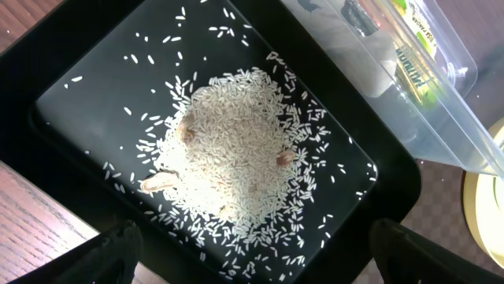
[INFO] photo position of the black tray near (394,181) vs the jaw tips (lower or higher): higher
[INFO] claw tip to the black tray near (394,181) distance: 7.4 inches
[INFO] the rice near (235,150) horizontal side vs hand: left
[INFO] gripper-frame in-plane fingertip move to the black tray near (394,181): 5.1 inches to the right, 2.5 inches down
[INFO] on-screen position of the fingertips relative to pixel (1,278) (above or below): above
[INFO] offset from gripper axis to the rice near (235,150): 0.6 inches to the left, 1.0 inches down
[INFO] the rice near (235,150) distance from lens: 8.2 inches
